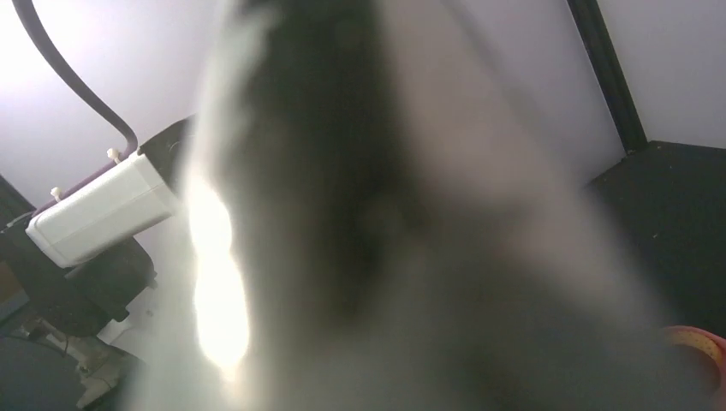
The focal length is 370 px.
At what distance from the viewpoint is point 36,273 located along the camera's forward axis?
336 mm

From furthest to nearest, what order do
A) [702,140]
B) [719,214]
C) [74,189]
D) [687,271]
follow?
[702,140], [719,214], [687,271], [74,189]

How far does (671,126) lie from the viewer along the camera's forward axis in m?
0.65

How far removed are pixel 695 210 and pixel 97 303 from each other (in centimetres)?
74.3

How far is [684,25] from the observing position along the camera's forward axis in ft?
1.74

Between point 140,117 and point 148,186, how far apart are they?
44.8cm

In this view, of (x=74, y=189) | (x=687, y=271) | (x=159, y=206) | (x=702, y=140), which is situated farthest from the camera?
(x=702, y=140)

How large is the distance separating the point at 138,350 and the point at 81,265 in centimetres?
10.7

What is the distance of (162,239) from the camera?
0.66 meters

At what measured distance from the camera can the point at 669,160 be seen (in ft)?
2.04

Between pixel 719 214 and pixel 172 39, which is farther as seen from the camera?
pixel 172 39

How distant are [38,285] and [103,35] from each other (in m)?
0.44

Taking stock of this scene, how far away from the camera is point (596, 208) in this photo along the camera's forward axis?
2.057 ft

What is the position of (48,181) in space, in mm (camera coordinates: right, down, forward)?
(-545, -43, 643)

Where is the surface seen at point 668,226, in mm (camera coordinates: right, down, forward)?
(431, 28, 510)

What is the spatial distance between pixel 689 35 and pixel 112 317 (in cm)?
82.8

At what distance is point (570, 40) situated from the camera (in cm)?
68.2

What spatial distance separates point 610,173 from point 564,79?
0.20 meters

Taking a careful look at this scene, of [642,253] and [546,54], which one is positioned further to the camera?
[546,54]

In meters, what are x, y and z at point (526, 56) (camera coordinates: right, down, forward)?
(0.311, -0.277, 0.681)

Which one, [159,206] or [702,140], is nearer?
[159,206]

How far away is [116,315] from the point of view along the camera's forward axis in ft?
1.21

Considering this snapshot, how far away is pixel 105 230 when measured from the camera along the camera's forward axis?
0.31 meters
